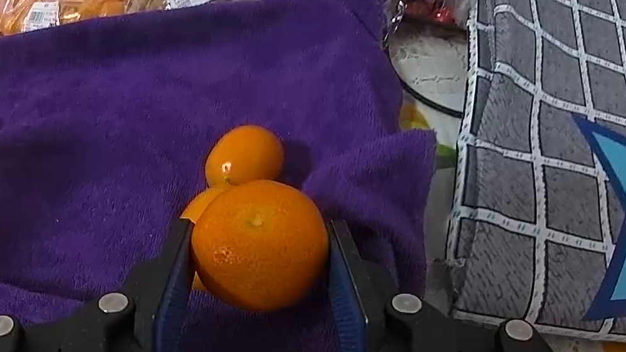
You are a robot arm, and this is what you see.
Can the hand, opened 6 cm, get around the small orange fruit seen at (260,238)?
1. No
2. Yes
2
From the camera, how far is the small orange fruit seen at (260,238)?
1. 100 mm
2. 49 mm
1
